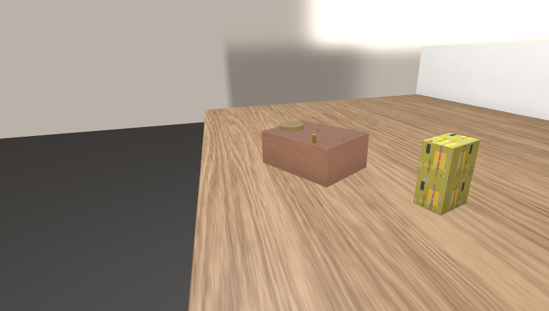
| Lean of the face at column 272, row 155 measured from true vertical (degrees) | 0 |
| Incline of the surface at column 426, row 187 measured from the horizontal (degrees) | 90 |
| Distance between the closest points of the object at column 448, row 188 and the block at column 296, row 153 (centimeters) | 13.2 |
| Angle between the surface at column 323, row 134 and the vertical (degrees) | 90 |
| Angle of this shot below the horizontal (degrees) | 20 |
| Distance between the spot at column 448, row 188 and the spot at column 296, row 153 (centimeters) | 25.7 |
